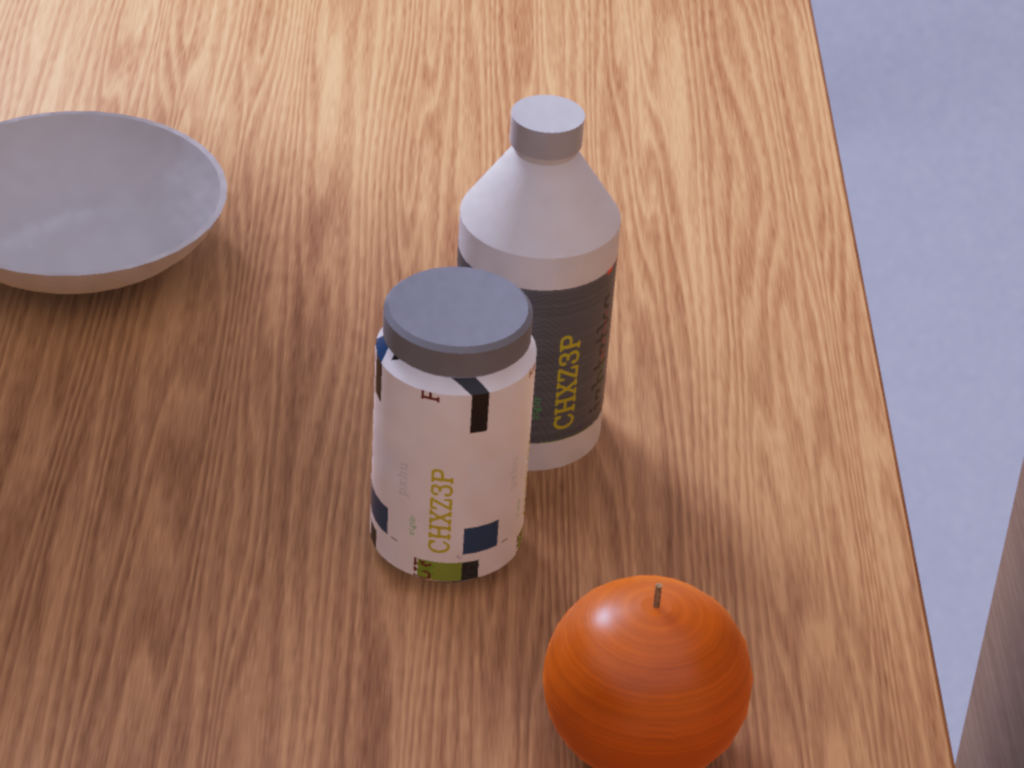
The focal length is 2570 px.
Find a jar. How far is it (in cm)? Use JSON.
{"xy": [452, 423], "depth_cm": 99.4}
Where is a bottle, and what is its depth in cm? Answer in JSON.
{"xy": [555, 264], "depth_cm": 104.9}
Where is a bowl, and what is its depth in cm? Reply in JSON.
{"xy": [100, 200], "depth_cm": 125.7}
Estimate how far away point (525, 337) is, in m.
0.993
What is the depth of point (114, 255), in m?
1.219
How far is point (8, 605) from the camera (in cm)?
102.4
